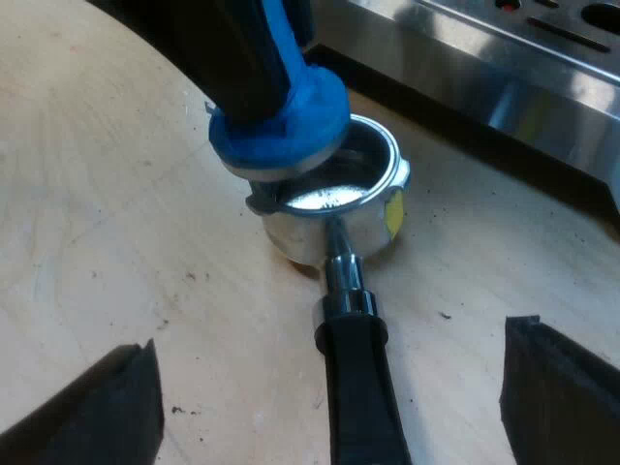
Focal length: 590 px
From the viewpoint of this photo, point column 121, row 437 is 9.3 cm away.
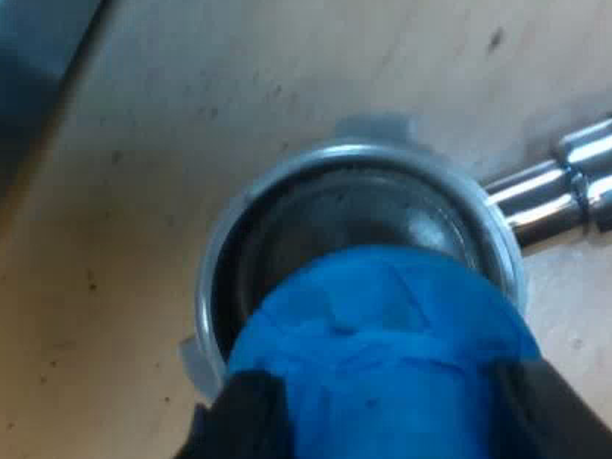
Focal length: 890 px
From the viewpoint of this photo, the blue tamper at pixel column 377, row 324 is 12.3 cm away.
